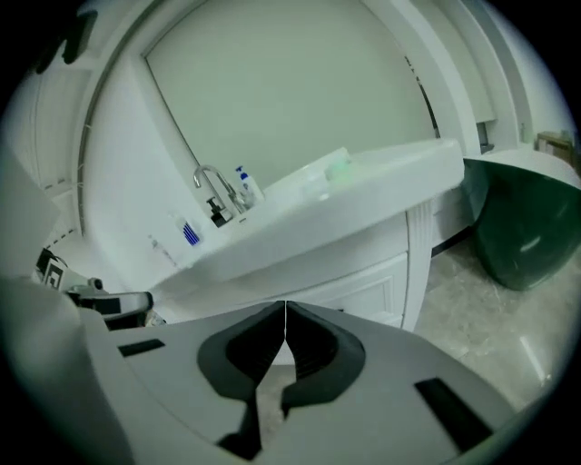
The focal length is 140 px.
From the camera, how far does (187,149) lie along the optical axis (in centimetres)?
68.5

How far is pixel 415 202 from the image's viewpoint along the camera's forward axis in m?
0.108

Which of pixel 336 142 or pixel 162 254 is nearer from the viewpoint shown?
pixel 162 254

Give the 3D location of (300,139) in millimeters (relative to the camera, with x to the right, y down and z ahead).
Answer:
(63, -513, 654)

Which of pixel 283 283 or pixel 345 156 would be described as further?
pixel 345 156

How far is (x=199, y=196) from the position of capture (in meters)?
0.706

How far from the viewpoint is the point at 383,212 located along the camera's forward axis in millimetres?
118

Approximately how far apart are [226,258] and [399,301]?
0.352 m

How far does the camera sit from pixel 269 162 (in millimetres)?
724

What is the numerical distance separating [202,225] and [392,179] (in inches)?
34.19

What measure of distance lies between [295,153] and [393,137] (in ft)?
1.941

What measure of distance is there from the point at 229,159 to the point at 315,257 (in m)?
0.820

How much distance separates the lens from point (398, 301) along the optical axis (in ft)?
0.778

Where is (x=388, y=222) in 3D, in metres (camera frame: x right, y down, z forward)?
(0.133, -0.016, 0.161)

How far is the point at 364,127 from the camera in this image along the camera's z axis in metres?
0.585

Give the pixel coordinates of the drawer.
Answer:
(368, 282)

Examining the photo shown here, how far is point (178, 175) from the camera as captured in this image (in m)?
0.613

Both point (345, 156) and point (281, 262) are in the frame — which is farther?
point (345, 156)
